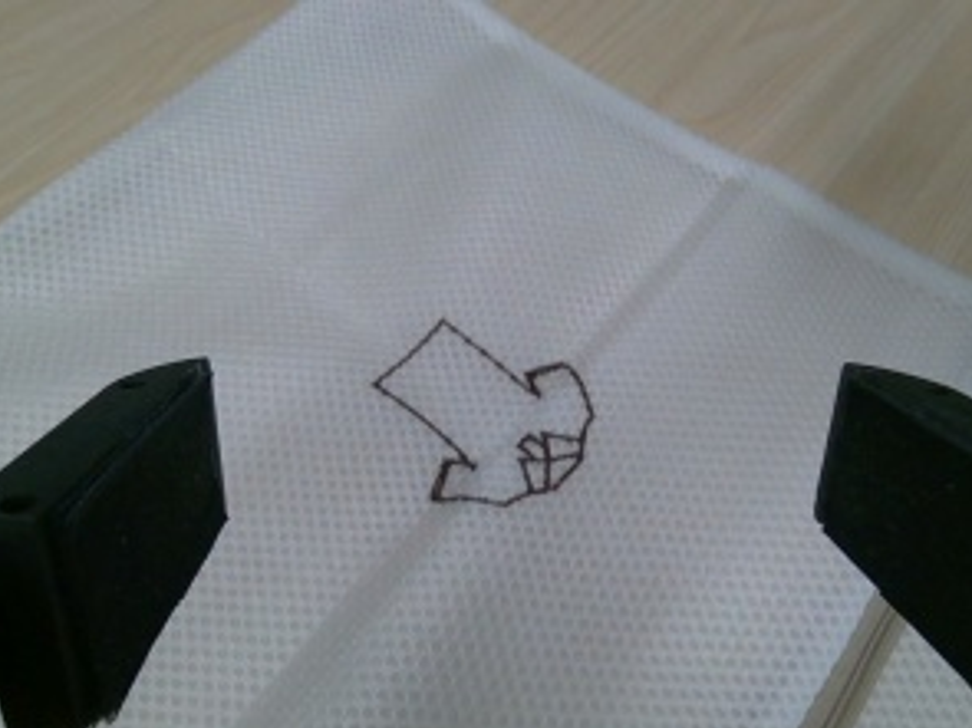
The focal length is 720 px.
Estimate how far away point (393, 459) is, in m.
0.22
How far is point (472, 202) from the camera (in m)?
0.27
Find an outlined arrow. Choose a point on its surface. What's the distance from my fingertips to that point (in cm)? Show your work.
Where the fingertips would meet: at (535, 408), depth ~ 11.2 cm
Outlined arrow: at (482, 433), depth ~ 22.2 cm
Forward = object depth - fingertip depth = 22.2 - 11.2 = 11.0 cm
Right of the fingertips ~ -0.6 cm
Down from the fingertips ~ 1.0 cm
Straight-line distance = sqrt(forward**2 + right**2 + down**2) = sqrt(11.0**2 + (-0.6)**2 + 1.0**2) = 11.1 cm
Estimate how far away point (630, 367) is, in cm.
23.4
